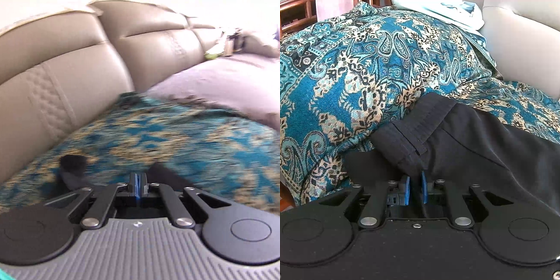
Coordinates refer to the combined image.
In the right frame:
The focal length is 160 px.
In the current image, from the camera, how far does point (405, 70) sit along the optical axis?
241mm

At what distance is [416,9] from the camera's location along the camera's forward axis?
1.139 ft

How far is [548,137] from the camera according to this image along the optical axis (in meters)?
0.210

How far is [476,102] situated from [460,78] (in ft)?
0.243

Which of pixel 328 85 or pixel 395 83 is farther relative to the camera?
pixel 395 83

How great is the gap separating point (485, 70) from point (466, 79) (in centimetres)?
10.9

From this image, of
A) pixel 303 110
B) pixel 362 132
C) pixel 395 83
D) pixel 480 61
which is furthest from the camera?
pixel 480 61

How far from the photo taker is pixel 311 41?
0.154 m

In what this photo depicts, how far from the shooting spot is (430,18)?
34.4cm

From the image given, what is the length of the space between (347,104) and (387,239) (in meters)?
0.181

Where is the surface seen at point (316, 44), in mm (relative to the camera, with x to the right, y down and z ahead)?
(-155, -143, 171)

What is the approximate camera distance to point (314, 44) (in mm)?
165

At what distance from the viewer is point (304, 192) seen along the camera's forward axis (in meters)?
0.150

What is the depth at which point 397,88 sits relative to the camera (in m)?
0.231

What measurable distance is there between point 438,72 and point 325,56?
199 mm

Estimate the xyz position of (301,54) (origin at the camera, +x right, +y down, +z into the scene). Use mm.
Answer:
(-162, -115, 149)

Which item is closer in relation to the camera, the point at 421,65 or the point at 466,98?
the point at 421,65
